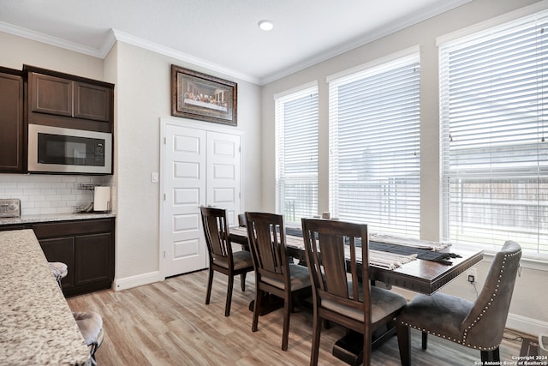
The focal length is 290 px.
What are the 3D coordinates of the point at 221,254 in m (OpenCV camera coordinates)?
(-0.51, 0.69, 2.80)

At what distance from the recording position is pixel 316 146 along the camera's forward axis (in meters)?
4.14

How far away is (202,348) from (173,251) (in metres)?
1.90

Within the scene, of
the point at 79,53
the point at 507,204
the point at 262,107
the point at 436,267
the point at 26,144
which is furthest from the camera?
the point at 262,107

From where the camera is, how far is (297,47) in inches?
148

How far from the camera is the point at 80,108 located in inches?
130

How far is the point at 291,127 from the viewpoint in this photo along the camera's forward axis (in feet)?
14.9

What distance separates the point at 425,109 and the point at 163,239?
3449mm

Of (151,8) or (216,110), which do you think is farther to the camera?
(216,110)

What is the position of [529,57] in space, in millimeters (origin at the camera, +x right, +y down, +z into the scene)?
(2149, -1051, 2416)

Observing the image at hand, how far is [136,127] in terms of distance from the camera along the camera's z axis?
11.6 feet

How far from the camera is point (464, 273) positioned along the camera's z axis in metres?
2.69

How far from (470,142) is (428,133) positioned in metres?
0.38

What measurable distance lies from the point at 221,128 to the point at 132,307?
2659mm

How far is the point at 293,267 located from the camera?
2.64 metres

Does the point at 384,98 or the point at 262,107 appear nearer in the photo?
the point at 384,98

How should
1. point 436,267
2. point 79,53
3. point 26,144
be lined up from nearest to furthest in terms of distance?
point 436,267 < point 26,144 < point 79,53

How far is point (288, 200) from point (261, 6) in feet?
8.83

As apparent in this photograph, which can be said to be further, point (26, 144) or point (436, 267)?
point (26, 144)

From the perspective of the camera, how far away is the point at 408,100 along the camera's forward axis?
3.14 meters

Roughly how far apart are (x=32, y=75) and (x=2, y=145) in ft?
2.59

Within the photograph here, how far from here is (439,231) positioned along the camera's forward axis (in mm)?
2867

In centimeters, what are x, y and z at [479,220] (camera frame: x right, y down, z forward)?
(191, 35, 266)
